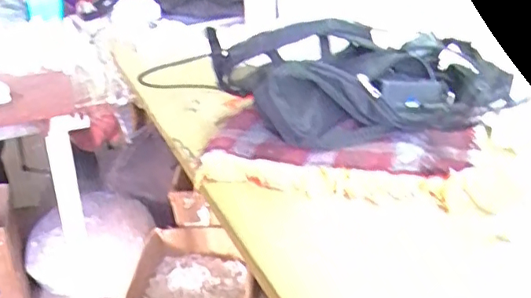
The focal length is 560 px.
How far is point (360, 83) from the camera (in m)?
0.63
